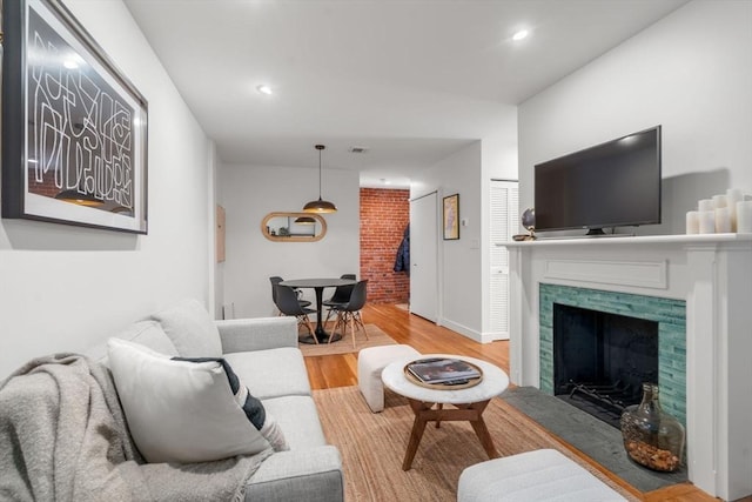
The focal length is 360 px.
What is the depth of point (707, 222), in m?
1.753
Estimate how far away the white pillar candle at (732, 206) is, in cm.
169.7
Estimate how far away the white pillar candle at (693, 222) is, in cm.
181.9
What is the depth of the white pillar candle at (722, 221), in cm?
169.9
